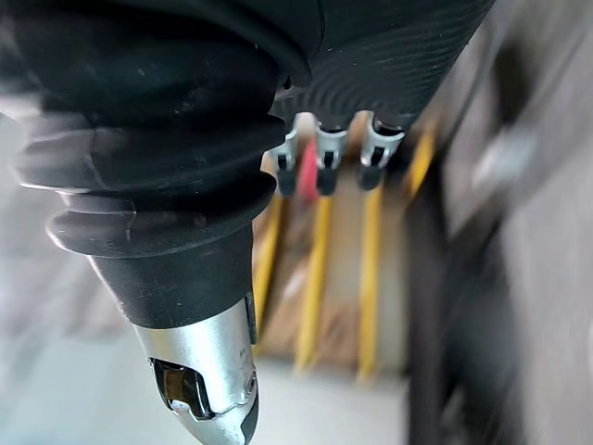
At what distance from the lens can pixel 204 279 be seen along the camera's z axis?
0.220 feet

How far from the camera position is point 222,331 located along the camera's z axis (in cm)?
7.4

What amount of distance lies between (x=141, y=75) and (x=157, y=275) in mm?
39

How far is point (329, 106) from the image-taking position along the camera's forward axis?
0.111 m

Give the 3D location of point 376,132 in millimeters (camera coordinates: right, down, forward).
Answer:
(43, -50, 138)

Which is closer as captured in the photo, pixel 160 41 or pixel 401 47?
pixel 160 41

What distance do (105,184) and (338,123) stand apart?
0.110 meters

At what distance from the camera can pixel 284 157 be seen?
153 millimetres

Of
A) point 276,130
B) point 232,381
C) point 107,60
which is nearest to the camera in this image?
point 107,60

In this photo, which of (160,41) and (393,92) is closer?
(160,41)

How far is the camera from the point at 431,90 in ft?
0.301

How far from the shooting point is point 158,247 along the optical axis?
0.055 metres

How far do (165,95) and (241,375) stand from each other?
0.074m

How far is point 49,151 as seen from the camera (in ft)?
0.151

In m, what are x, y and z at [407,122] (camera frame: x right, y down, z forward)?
(0.051, -0.048, 0.120)

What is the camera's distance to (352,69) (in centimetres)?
7.9

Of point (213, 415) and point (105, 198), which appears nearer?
point (105, 198)

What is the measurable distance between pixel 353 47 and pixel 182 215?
5.5 cm

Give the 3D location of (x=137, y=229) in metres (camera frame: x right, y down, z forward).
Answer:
(-0.029, -0.001, 0.054)

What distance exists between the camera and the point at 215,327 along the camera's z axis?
0.072 meters

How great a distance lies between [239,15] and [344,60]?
3.8 cm

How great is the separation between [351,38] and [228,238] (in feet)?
0.171

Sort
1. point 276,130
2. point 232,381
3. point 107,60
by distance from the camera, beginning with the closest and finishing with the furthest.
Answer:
point 107,60 < point 276,130 < point 232,381
